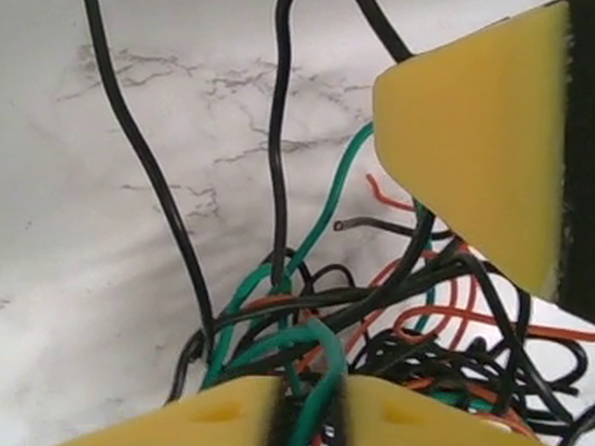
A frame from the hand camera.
What's the depth of point [249, 16] in this frame?
A) 90.0 centimeters
B) 9.7 centimeters
C) 42.9 centimeters
D) 20.4 centimeters
D)

At what distance from the camera does point [555, 259] appear?
A) 7.8 centimeters
B) 22.7 centimeters
C) 4.6 centimeters
D) 13.3 centimeters
A)

How far is point [53, 277] beyond point [209, 396] as seen from the camera?
A) 72.8 centimeters
B) 36.6 centimeters
C) 18.4 centimeters
D) 9.3 centimeters
D)

What's the camera's distance to point [16, 146]?
A) 26.5 centimeters
B) 17.4 centimeters
C) 11.4 centimeters
D) 7.5 centimeters
B)

